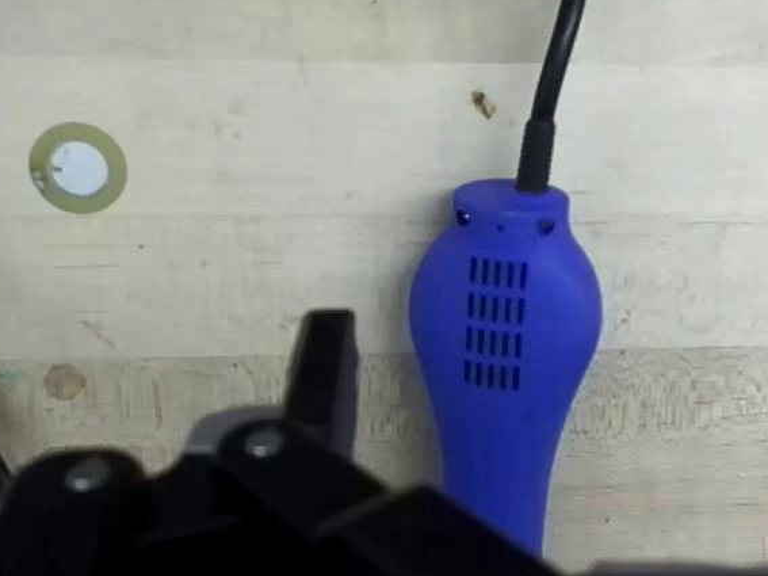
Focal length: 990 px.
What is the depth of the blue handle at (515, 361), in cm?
28.3
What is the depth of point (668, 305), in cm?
32.0
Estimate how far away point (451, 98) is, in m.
0.29
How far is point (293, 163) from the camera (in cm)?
29.2
